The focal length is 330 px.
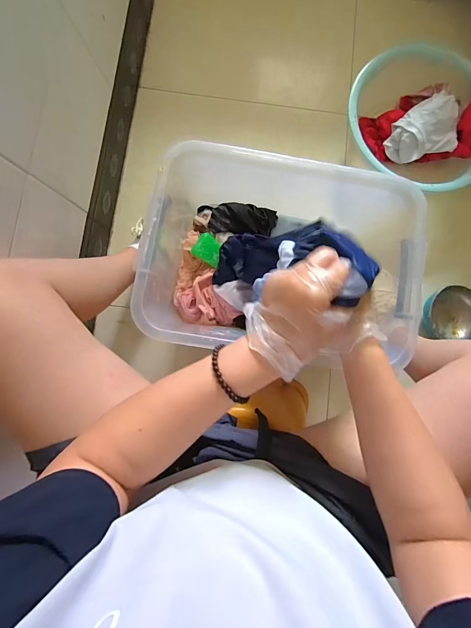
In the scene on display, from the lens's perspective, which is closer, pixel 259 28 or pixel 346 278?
pixel 346 278

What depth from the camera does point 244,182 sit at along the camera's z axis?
74.4cm

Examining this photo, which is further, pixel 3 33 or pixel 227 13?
pixel 227 13

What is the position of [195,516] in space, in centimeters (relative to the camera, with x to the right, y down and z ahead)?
(-2.8, 15.4, 29.0)

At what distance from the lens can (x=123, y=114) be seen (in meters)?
0.791

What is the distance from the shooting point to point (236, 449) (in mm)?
424

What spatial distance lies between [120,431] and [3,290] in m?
0.240

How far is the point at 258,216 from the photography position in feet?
2.348

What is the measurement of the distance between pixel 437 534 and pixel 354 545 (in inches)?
3.30

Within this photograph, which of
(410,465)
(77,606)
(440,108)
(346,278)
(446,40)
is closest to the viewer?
(77,606)

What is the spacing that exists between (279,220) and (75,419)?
56.1 cm

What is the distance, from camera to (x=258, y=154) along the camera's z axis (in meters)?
0.554

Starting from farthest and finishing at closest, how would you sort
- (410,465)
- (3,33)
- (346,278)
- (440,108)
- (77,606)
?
(440,108) → (3,33) → (410,465) → (346,278) → (77,606)

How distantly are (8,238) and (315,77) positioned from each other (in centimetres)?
84.4

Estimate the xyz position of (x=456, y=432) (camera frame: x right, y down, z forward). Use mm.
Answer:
(266, 136, 394)

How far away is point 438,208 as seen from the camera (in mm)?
811

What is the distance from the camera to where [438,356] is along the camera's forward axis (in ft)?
1.592

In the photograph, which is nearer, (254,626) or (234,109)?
(254,626)

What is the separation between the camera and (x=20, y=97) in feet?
1.564

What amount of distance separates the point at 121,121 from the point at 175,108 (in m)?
0.149

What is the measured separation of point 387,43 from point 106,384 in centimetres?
111.1

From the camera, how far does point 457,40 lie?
0.811 metres

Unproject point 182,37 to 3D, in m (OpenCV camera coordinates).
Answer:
(-0.146, -0.785, 0.842)
